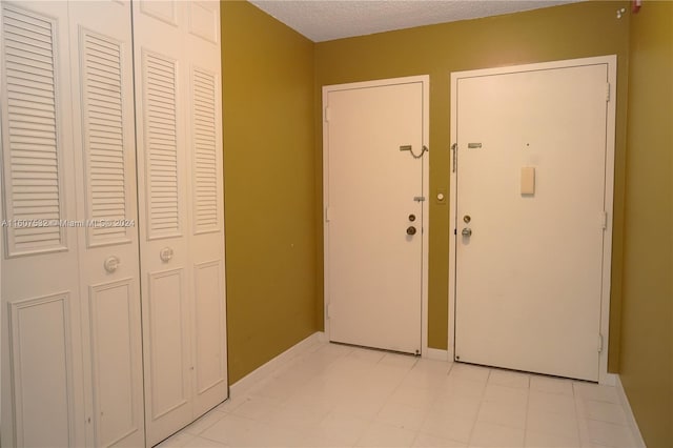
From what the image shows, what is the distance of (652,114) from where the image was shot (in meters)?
2.02

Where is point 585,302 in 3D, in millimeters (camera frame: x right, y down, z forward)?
(1650, 520, 2832)

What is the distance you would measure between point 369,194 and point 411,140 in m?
0.52

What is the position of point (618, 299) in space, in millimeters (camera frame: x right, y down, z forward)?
(1826, 486, 2760)

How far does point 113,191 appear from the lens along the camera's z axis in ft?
6.16

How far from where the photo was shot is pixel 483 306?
3094 millimetres

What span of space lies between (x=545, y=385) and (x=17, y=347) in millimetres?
2900

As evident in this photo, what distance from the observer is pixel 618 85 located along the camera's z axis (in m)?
2.69

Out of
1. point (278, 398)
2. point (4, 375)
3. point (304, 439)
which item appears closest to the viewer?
point (4, 375)

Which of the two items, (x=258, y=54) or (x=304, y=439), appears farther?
(x=258, y=54)

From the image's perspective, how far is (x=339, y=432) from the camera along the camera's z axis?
2266mm

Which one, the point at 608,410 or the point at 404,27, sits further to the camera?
the point at 404,27

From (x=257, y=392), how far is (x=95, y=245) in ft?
4.75

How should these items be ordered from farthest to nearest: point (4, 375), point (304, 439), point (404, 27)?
point (404, 27)
point (304, 439)
point (4, 375)

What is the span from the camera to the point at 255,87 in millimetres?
2801

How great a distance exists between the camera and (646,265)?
6.77ft

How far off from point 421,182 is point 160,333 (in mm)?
2055

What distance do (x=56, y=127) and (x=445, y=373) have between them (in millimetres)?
2708

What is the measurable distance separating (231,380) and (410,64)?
254cm

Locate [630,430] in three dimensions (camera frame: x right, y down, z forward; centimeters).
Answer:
(156, 110, 227)

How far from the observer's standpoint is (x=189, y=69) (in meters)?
2.26

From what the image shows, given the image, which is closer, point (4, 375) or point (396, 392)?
point (4, 375)

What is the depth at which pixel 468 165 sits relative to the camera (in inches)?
121
